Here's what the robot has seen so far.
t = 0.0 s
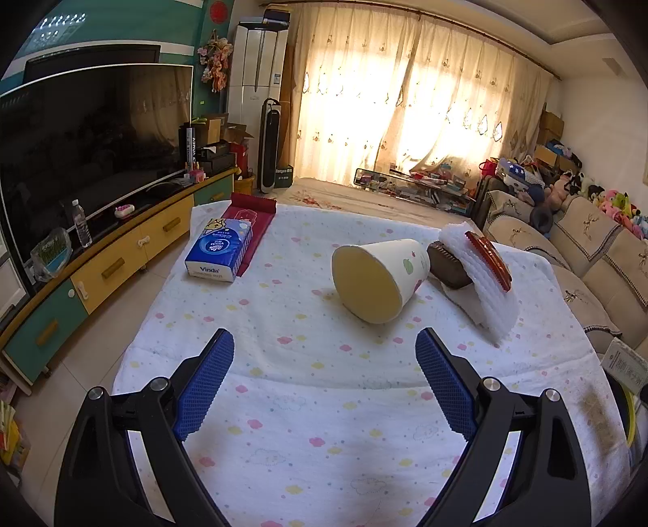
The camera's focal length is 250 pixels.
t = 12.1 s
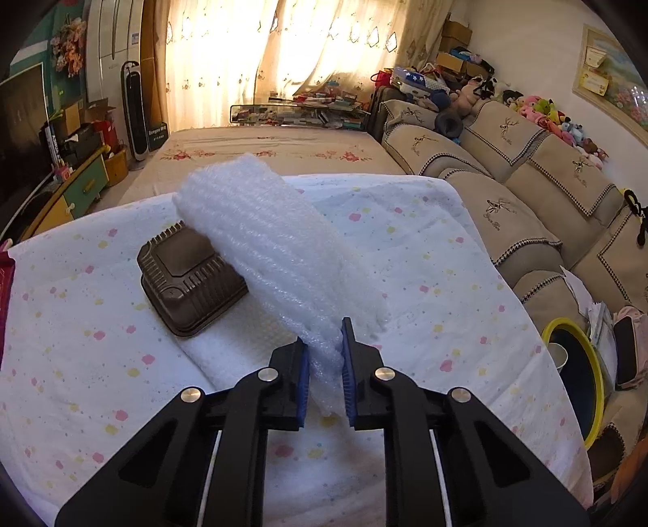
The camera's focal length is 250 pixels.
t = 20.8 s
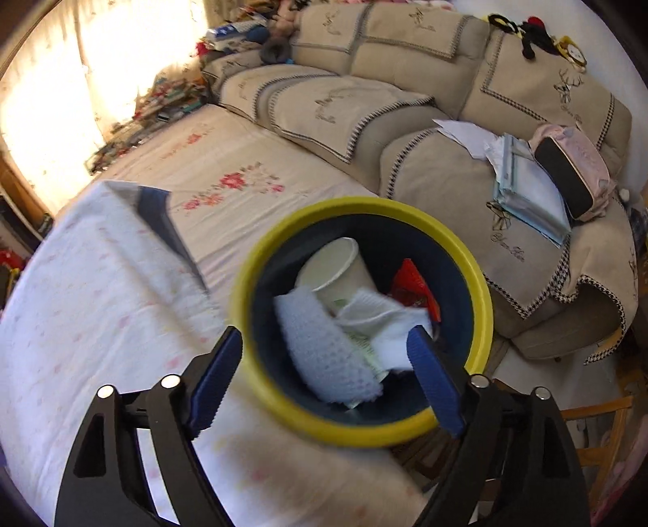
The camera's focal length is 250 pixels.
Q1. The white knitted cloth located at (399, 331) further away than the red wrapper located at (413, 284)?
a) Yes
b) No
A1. b

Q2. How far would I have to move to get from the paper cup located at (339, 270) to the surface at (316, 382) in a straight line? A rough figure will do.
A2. 0.1 metres

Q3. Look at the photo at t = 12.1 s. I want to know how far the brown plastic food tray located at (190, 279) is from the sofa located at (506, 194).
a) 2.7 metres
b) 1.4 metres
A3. b

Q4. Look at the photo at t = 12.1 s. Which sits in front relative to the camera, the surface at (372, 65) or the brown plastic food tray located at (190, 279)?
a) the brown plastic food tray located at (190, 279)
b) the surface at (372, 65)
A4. a

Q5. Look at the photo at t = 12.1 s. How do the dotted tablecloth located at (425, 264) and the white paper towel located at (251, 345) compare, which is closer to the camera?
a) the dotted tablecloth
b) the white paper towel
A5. b

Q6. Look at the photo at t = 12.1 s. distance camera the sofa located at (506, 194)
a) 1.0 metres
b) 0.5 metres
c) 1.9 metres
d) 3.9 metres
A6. a

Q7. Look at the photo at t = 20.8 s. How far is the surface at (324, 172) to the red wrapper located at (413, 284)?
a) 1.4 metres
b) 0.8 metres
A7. b

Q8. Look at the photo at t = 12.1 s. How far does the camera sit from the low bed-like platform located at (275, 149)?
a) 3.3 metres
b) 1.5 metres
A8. b

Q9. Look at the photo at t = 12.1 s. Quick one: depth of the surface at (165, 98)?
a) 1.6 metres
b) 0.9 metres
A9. a

